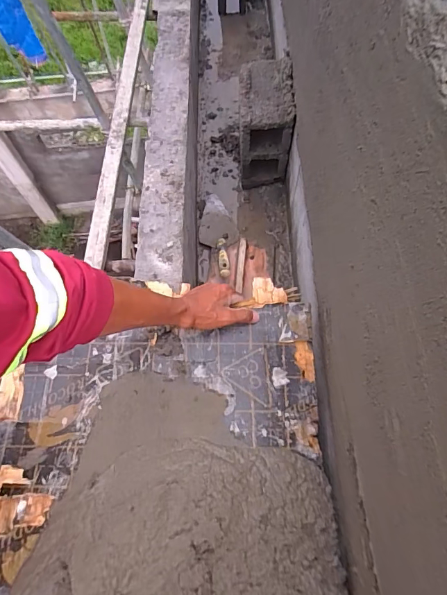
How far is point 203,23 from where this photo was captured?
146.4 centimetres

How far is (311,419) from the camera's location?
627 millimetres

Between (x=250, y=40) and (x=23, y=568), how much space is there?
5.300ft

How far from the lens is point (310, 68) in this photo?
0.72 metres

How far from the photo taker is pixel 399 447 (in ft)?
1.31

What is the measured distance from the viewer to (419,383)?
1.164 ft

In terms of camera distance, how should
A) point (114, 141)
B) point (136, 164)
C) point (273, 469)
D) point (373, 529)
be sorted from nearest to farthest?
1. point (373, 529)
2. point (273, 469)
3. point (114, 141)
4. point (136, 164)

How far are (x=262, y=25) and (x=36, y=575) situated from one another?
69.07 inches

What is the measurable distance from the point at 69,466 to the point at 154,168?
570 mm

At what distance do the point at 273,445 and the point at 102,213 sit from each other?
4.170 ft

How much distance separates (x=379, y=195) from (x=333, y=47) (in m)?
0.29

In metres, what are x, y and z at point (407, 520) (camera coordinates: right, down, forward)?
(0.168, 0.204, 0.383)

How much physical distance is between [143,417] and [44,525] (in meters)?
0.19

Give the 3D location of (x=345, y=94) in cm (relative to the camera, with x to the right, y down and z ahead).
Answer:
(16.7, -28.1, 53.1)

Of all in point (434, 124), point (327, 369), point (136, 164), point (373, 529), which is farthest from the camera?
point (136, 164)

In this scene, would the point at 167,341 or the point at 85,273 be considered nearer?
the point at 85,273

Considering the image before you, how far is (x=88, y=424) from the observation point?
59.4cm

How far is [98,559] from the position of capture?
493 mm

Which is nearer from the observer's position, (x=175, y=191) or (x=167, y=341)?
(x=167, y=341)

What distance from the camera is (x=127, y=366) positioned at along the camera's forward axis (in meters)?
0.63

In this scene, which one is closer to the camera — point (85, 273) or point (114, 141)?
point (85, 273)

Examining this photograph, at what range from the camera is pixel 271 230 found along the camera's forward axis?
1.08 m

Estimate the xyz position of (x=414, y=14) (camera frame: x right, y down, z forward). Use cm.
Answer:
(17.3, -25.7, 34.7)
